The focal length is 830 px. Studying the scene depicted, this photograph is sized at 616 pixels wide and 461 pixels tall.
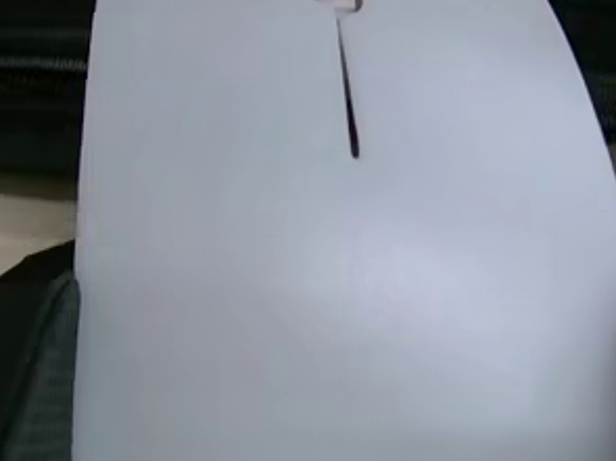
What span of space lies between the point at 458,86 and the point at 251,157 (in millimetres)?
25

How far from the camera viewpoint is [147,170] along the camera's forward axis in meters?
0.084

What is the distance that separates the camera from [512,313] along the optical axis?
0.079 meters

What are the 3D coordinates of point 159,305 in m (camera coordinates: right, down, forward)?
(-0.014, 0.007, 0.077)

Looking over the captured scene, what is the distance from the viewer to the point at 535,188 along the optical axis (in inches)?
3.38

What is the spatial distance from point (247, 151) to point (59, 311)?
2.5cm

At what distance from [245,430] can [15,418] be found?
2.0 cm

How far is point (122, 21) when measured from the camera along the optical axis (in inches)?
3.74

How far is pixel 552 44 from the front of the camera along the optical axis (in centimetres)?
9.8

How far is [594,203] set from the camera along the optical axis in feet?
0.283

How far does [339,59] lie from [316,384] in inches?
1.45

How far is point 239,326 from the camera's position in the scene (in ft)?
0.249

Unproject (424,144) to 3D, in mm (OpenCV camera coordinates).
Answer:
(12, -9, 86)

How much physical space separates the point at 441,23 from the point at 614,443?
0.049m

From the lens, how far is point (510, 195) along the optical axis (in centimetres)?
8.5

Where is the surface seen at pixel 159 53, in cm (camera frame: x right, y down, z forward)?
(-1.7, -2.0, 9.2)

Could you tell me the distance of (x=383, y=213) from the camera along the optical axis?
82mm

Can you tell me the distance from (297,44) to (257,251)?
0.087ft
